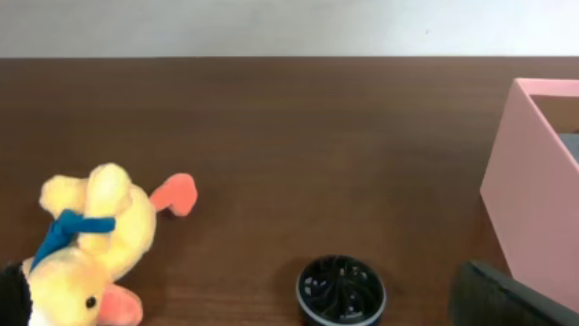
If the photo were rotated a quarter turn clockwise, would the plush duck end up nearer the bottom or top?
Top.

Does the part of the box at (x=575, y=253) fall inside the left half of the frame?
No.

